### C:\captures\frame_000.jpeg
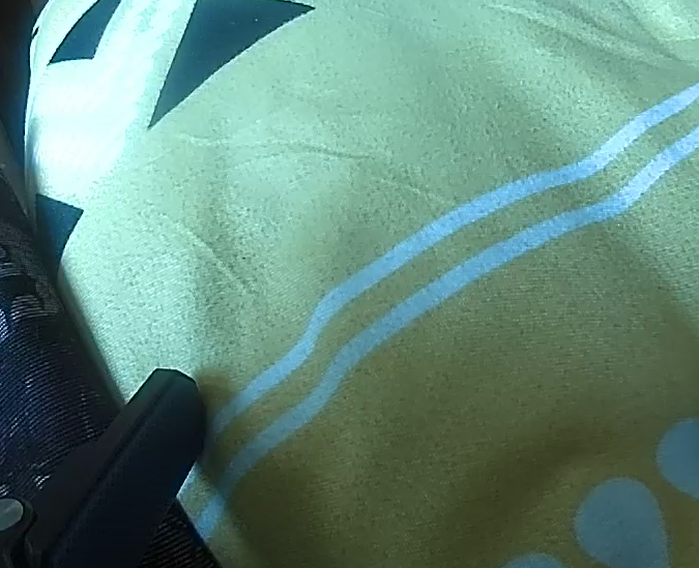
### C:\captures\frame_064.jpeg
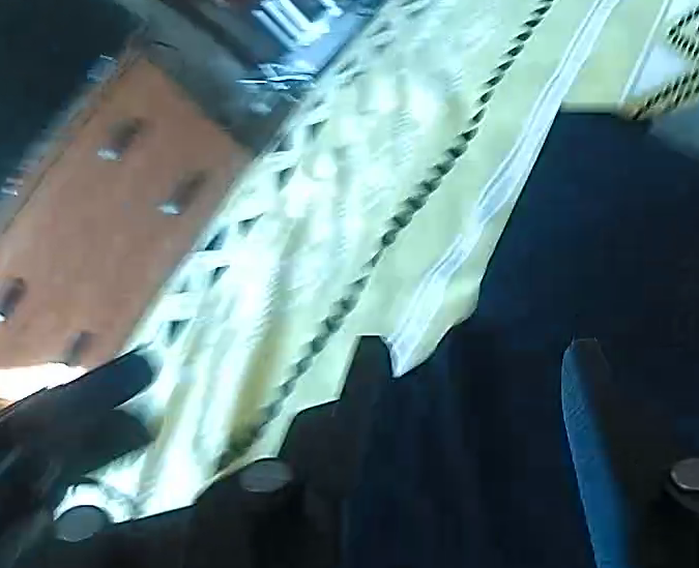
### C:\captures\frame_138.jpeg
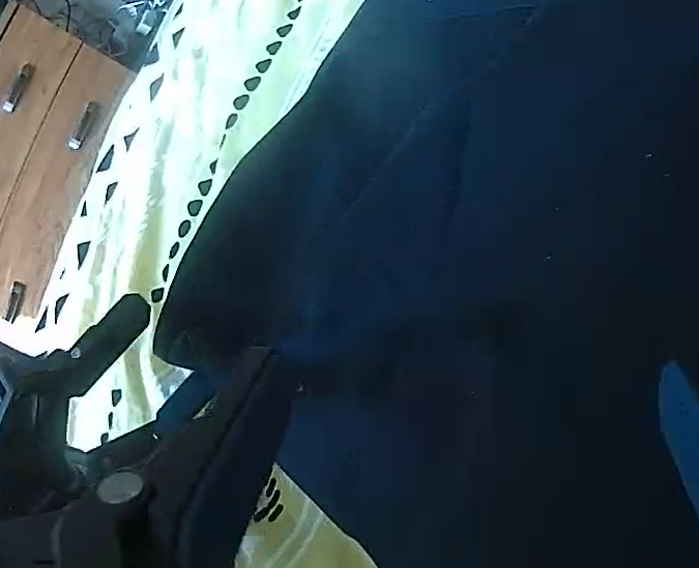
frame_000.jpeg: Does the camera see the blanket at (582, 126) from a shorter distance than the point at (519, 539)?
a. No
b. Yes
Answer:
a
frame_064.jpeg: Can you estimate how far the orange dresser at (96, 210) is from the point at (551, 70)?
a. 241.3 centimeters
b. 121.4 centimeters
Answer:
b
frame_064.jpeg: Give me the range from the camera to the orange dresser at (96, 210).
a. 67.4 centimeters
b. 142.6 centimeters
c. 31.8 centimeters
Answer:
b
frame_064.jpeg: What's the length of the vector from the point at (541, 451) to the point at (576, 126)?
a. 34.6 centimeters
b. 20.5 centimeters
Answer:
b
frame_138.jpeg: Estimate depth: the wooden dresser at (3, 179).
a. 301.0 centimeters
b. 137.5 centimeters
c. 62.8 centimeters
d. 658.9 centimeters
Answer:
b
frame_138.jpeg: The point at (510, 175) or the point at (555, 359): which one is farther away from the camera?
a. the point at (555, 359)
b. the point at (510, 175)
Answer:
b
